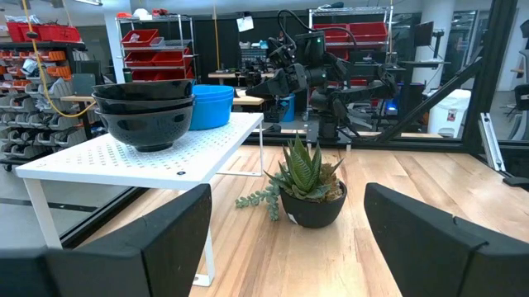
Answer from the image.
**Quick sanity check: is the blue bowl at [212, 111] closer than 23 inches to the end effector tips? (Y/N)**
Y

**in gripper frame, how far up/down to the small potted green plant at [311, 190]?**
4.9 inches down

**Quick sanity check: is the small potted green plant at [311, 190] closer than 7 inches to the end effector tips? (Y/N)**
N

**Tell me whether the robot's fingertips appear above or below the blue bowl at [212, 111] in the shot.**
below

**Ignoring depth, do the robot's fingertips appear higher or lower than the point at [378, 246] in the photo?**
higher

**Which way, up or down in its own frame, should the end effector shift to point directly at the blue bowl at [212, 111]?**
down

